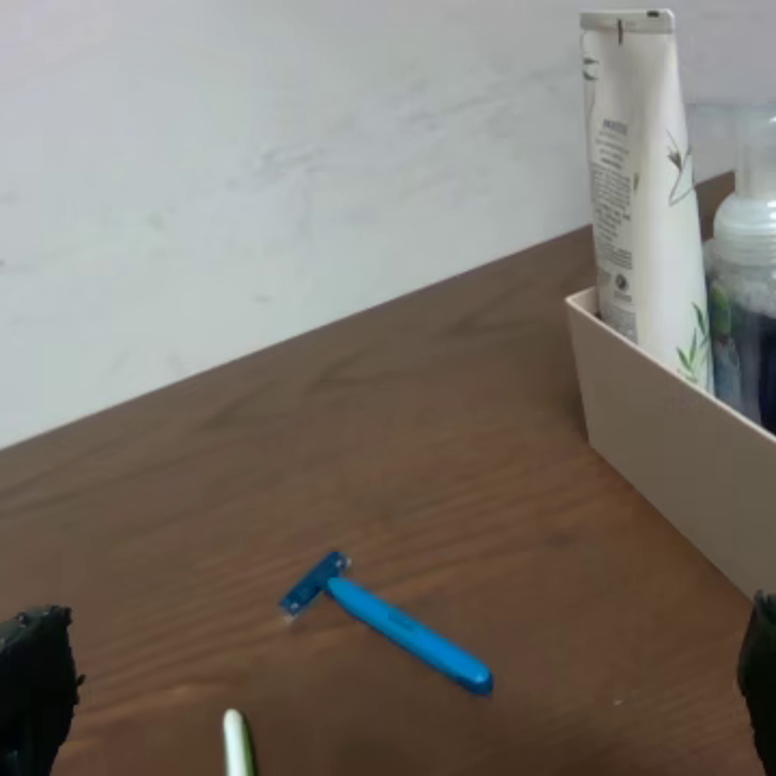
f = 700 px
Question for the scene: gripper goes 100 millimeters ahead in its facing direction — is the tube seen at [654, 309] still beyond it? -> yes
Is the blue razor seen at [447, 658] beyond where the jaws end up after a 80 millimeters advance along their pointing direction? -> yes
The blue razor seen at [447, 658] is on the left or the right of the end effector? -> right
